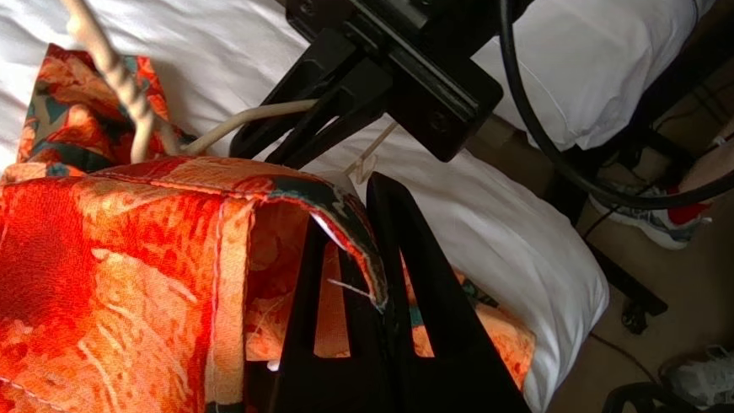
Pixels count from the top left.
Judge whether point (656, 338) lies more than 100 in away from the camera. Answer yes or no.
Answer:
No.
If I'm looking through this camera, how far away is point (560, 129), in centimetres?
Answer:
112
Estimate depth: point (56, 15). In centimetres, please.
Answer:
52
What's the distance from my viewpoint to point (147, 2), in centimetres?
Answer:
57
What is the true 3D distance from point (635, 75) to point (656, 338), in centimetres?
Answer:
70
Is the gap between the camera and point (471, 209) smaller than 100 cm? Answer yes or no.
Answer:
Yes.
